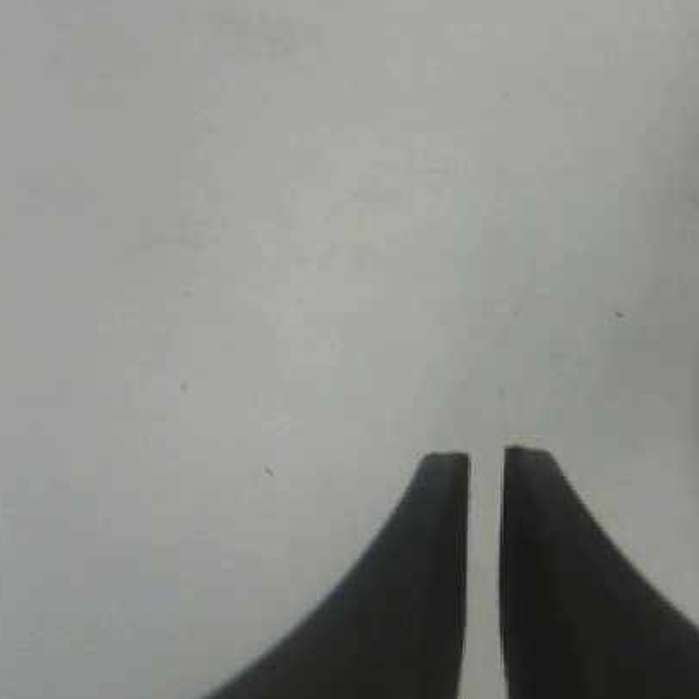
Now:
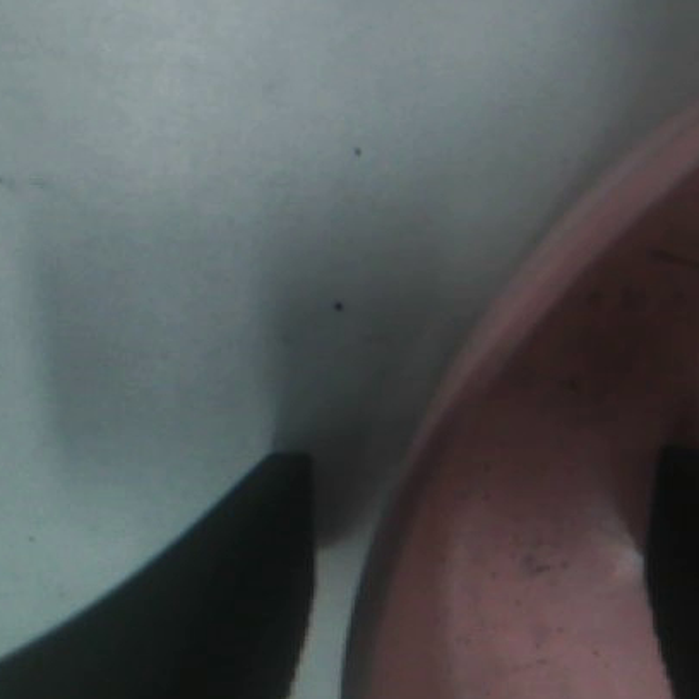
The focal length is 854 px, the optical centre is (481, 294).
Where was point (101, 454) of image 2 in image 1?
out of view
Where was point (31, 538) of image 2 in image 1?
[689, 413]
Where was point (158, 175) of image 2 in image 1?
out of view
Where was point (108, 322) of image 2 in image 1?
out of view
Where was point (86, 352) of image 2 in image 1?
out of view
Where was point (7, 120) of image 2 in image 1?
out of view
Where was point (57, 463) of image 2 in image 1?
out of view
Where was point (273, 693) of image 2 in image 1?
on the gripper
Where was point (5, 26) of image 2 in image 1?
out of view
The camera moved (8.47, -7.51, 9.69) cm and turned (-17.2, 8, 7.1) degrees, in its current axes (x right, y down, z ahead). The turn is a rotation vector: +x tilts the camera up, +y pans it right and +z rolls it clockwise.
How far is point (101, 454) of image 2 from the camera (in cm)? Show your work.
Match in image 1: out of view, so can't triangulate
Estimated depth: about 11.7 cm
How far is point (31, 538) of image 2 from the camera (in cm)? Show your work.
Match in image 1: (689, 413)
Lens distortion: small
With the camera's turn undone = (689, 413) rotated by (17.2, -8, -7.1) degrees = (564, 136)
Shift in x = 564 - 31 = 533 px
Pixels from centre = 564 - 481 = 83 px
Depth = (focal length * move right - pixels from centre * move ahead) / shift = (854 * 8.47 - 83 * 9.69) / 533 = (7233.38 - 804.27) / 533 = 6429.11 / 533 = 12.1 cm
